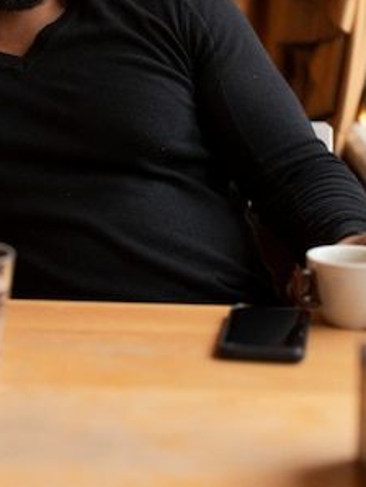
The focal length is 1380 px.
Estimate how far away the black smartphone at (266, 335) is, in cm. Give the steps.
Edges: (218, 333), (307, 336)
Physical size parallel to the image plane ≈ 8.3 cm
Apparent size = √((307 - 218)² + (336 - 333)²) = 89 px
Depth = focal length · physical size / apparent size = 1380 · 8.3 / 89 = 128.7 cm
